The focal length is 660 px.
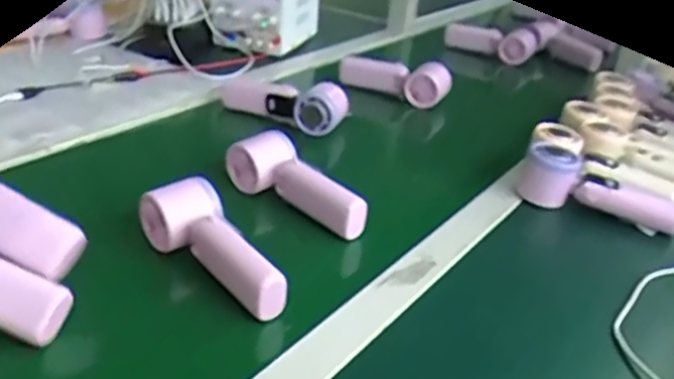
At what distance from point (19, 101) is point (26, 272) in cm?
43.3

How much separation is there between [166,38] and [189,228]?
55.0cm

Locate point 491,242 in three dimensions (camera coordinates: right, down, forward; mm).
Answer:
(169, 58, 729)

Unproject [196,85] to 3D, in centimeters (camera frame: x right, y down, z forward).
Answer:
(-20.5, -15.2, 97.1)

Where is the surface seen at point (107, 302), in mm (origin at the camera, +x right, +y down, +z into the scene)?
(-201, 99, 583)

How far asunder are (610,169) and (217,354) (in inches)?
18.88

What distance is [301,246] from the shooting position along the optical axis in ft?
2.28

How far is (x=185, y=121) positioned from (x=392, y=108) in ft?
1.19

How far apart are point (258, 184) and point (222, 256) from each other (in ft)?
0.53

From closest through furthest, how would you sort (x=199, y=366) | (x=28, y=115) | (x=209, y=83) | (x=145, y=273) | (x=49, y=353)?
(x=49, y=353) → (x=199, y=366) → (x=145, y=273) → (x=28, y=115) → (x=209, y=83)

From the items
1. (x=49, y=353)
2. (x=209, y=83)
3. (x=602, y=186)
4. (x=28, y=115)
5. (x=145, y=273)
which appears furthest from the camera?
(x=209, y=83)

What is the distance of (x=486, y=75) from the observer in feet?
4.61

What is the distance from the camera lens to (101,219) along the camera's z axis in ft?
2.19

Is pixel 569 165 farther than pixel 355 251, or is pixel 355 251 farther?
pixel 569 165

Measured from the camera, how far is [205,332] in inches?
21.50

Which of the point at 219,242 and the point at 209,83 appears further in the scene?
the point at 209,83

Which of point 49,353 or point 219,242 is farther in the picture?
point 219,242

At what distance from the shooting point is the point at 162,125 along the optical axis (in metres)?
0.80

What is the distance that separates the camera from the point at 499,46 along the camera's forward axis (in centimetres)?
138.6

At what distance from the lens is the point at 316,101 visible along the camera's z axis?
84.5 cm

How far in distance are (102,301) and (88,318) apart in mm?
18

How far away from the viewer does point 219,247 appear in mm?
540

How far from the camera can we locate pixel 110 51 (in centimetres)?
106.0
